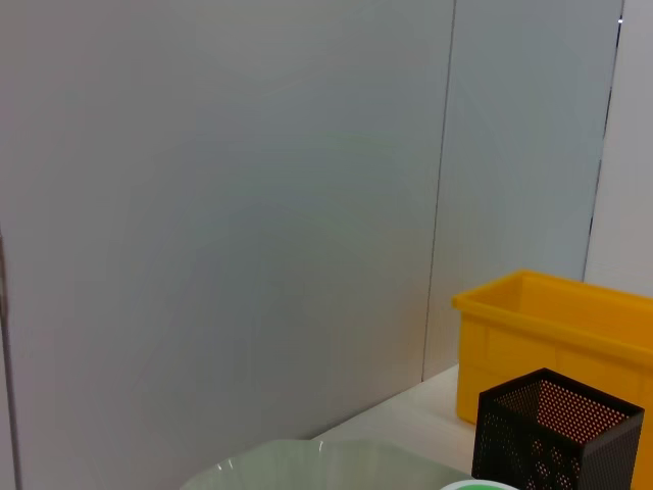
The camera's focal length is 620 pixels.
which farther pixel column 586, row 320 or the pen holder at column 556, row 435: Pixel column 586, row 320
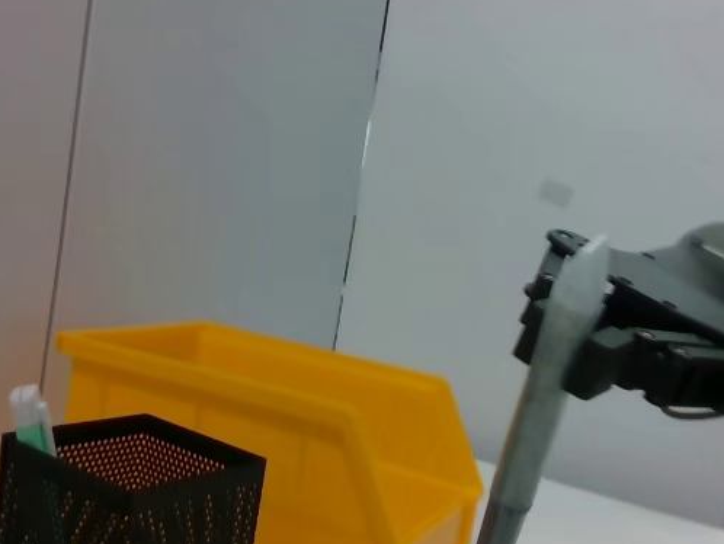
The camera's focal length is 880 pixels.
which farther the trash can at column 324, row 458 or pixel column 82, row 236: Pixel column 82, row 236
